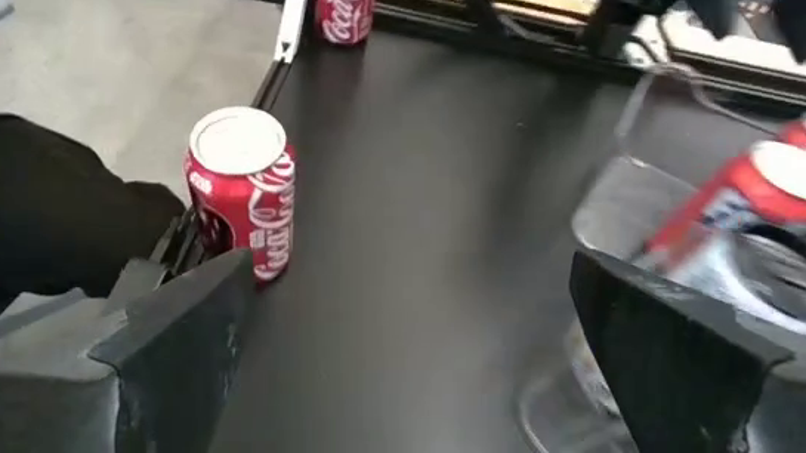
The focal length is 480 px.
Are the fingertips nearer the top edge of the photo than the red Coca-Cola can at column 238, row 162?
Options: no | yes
no
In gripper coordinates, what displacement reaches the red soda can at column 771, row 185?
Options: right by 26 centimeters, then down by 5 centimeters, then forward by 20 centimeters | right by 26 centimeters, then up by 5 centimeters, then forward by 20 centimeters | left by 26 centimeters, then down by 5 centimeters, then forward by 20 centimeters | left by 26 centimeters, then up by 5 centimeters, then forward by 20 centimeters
right by 26 centimeters, then down by 5 centimeters, then forward by 20 centimeters
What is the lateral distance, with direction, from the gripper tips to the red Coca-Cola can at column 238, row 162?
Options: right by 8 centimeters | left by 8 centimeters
left by 8 centimeters
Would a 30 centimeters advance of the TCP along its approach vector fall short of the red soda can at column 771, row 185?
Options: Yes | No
No
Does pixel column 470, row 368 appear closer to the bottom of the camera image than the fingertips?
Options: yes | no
yes
